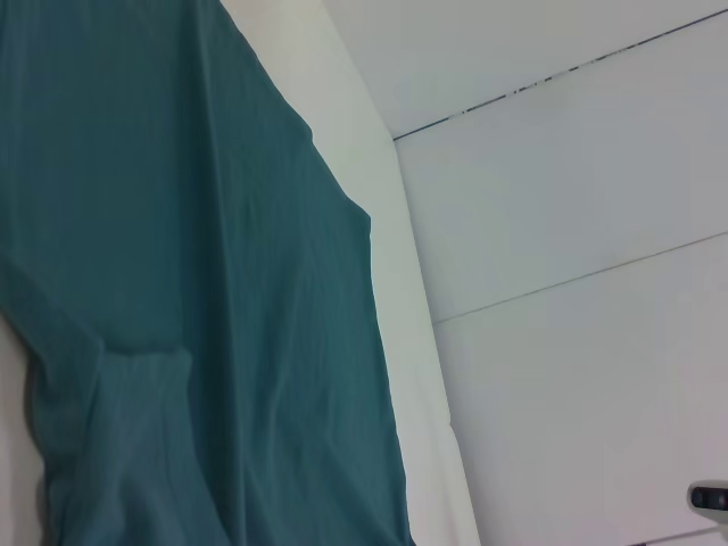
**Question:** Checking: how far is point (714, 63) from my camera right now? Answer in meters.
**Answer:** 1.122 m

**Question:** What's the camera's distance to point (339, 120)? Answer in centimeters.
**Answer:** 90.7 cm

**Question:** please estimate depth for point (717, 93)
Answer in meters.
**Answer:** 1.097 m

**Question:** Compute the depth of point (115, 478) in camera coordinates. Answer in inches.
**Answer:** 10.0 in

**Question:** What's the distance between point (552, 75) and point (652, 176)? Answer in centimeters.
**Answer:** 26.6 cm

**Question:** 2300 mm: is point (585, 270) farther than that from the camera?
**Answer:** No

